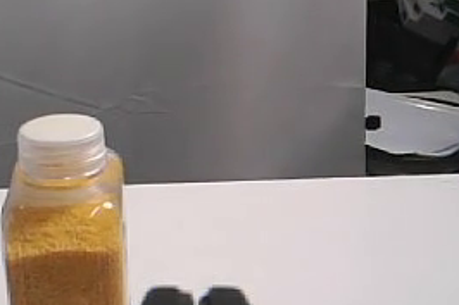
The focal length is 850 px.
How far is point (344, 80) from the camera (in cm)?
100.6
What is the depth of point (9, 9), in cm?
96.9
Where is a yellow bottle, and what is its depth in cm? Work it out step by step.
Pixel: (64, 205)
Endpoints: (7, 276), (124, 271)
Span in the image = √((124 - 7)² + (276 - 271)²) = 117 px
Physical span ≈ 5.2 cm
Depth = focal length × physical span / span in the image = 850 × 5.2 / 117 = 37.8 cm
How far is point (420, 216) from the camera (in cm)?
65.2
